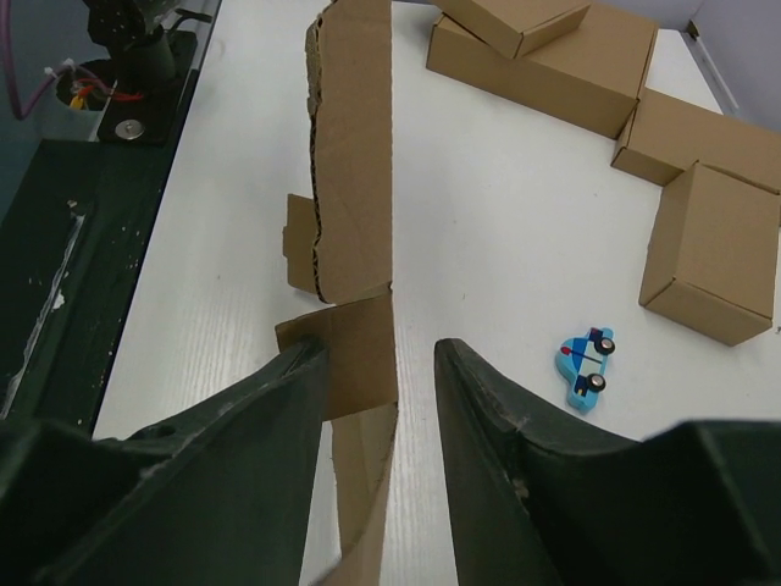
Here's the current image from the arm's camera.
1. A crop window starts centred on the image; to move it farther from the car, should it slide right or left?
left
2. Which way should the camera pan to push the car out of the frame as quickly as possible: left or right?
left
